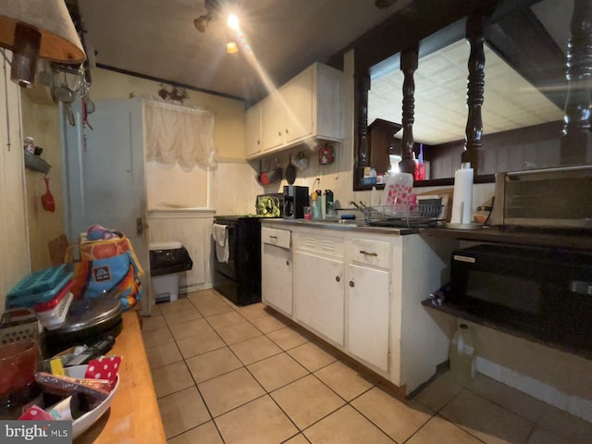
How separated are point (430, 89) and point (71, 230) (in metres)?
3.76

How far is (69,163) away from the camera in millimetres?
2186

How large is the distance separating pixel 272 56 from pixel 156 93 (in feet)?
4.83

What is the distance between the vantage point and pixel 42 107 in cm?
233

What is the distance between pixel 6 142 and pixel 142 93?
83.5 inches

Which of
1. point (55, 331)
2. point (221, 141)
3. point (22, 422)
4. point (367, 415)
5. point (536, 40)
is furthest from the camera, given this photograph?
point (221, 141)

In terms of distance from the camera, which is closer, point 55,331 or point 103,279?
point 55,331

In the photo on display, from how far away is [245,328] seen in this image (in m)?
2.14

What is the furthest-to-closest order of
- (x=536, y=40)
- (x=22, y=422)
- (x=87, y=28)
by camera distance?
1. (x=87, y=28)
2. (x=536, y=40)
3. (x=22, y=422)

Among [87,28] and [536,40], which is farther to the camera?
[87,28]

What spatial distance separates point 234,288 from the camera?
2.67 m

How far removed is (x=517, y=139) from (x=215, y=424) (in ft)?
9.67

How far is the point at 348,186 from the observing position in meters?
2.42

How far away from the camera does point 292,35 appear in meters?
2.18

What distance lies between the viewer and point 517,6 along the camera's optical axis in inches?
57.2

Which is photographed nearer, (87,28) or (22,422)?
(22,422)

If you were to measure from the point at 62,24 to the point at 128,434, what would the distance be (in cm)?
101

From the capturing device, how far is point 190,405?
1333 millimetres

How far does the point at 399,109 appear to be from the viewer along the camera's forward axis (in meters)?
3.27

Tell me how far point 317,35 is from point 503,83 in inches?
74.4

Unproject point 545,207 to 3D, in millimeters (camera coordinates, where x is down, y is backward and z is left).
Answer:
(-60, -1048, -1037)

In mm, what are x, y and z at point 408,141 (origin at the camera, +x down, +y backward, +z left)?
(-632, -1969, -878)

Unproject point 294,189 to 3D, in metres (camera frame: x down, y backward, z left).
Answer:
(-0.33, -2.54, 0.01)
